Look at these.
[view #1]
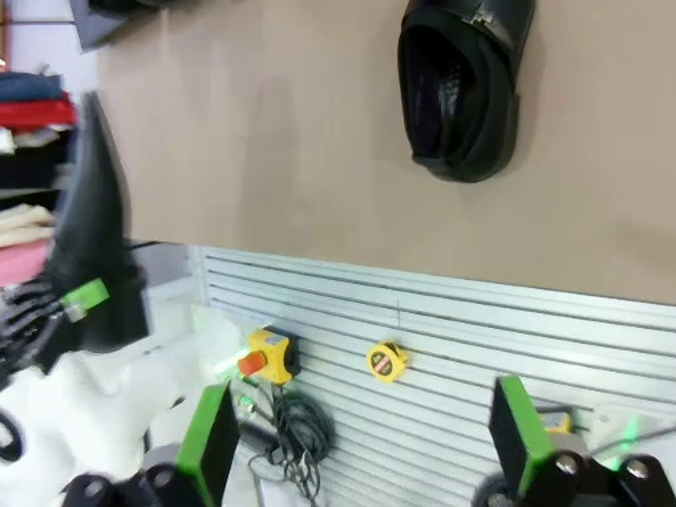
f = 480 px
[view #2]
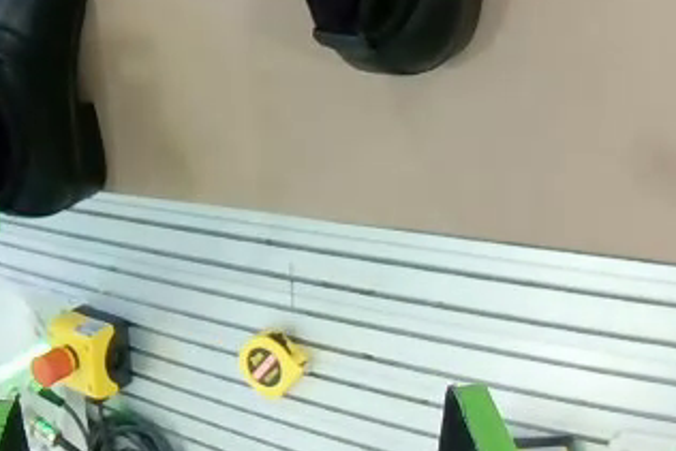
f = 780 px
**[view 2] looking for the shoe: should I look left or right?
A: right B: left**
B

